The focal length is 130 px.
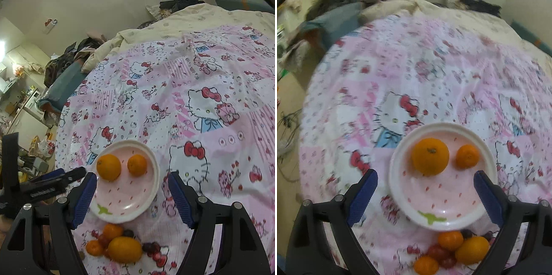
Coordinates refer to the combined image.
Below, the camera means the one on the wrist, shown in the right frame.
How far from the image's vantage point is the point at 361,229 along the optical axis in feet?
0.530

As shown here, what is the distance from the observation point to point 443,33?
1.380 feet

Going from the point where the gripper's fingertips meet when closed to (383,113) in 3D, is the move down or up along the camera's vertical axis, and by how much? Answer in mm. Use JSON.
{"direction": "up", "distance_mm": 82}

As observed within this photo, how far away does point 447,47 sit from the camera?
394mm

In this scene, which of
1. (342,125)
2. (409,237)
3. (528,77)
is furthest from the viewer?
(528,77)

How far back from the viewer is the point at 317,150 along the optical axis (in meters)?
0.228

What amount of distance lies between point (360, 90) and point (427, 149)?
20.9 cm

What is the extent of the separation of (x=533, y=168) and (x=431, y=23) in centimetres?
67.1

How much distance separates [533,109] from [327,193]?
22.80 inches

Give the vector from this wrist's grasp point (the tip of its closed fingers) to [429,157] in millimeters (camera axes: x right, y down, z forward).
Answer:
(12, -2, 64)

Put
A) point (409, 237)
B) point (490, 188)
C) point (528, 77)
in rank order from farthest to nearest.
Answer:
point (528, 77) → point (409, 237) → point (490, 188)

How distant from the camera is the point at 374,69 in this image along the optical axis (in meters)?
0.301

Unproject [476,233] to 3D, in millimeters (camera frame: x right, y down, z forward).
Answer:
(115, 187, 178)

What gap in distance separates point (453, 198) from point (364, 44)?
45.5 centimetres

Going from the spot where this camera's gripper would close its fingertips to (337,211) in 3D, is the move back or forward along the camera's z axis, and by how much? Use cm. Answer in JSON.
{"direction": "back", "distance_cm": 7.3}

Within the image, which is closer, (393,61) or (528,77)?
(393,61)

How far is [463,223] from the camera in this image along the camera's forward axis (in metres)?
0.172

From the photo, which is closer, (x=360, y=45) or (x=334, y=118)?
(x=334, y=118)

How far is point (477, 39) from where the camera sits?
47.2 cm

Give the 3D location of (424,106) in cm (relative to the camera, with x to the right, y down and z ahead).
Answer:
(2.1, -6.8, 27.7)

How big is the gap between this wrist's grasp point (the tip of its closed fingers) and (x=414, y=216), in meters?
0.101

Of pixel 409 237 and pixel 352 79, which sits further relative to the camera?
pixel 352 79

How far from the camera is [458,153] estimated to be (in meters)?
0.231

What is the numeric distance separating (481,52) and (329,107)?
51.5 cm

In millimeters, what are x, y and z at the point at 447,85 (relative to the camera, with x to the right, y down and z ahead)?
(80, -130, 299)

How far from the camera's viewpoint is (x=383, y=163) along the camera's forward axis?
22.2cm

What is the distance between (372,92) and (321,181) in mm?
224
